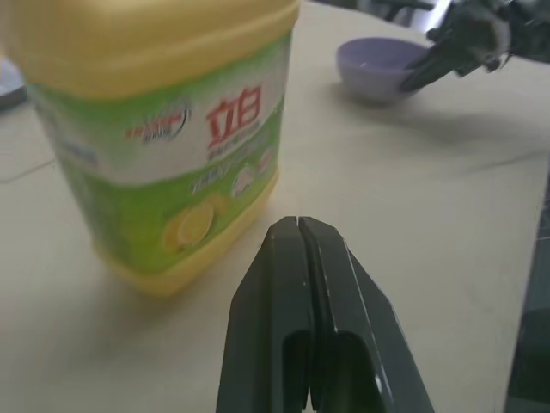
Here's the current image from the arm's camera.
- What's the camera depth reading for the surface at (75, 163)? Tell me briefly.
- 5.5 inches from the camera.
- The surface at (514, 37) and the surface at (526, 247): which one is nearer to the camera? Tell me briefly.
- Closer: the surface at (526, 247)
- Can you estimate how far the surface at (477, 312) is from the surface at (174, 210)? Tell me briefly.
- Roughly 8.0 inches.
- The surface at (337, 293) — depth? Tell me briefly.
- 2.5 inches or so.
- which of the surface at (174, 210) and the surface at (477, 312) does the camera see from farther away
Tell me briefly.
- the surface at (477, 312)
